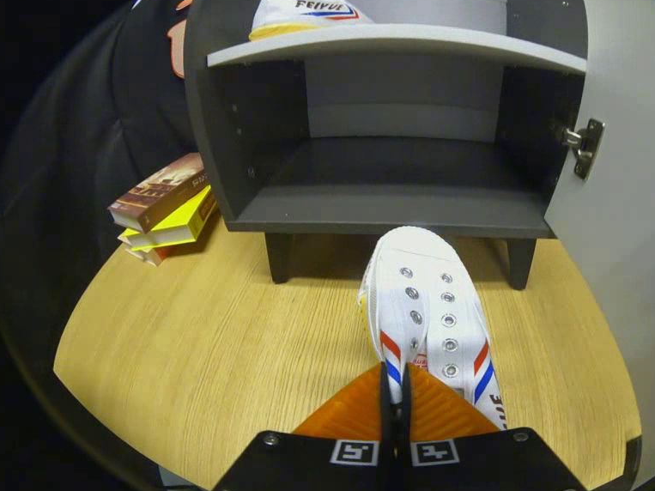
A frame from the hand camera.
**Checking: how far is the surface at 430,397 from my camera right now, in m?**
0.097

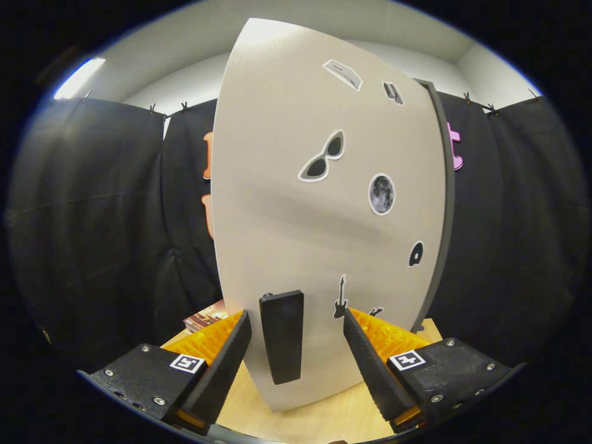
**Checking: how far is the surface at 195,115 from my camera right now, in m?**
0.866

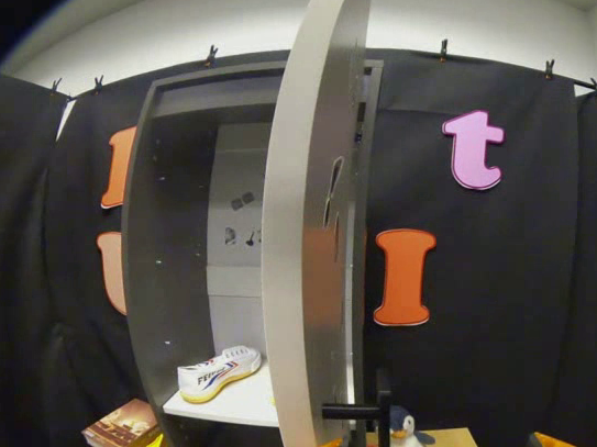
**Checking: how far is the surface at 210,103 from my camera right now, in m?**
0.527

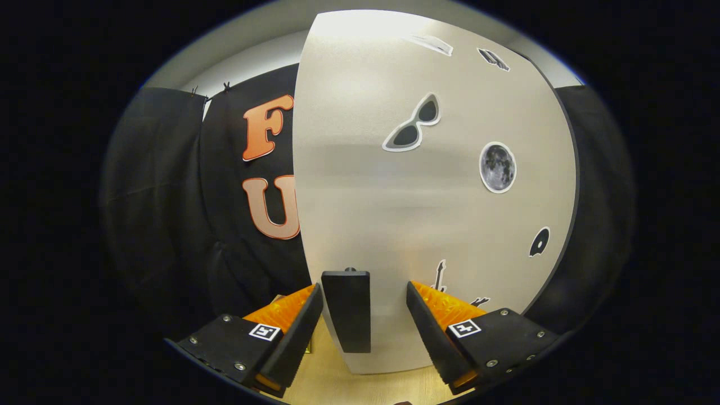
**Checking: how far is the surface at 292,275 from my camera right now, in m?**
0.654

